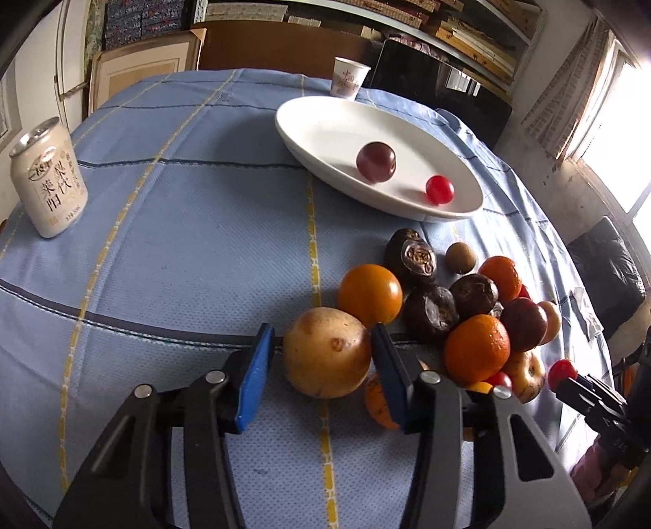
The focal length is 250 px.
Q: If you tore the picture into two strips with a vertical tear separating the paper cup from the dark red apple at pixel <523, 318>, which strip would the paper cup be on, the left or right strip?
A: left
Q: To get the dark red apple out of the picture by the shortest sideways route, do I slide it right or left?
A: right
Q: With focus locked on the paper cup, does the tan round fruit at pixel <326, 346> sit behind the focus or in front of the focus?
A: in front of the focus
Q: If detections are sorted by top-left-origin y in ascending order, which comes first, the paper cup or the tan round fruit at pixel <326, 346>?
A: the paper cup
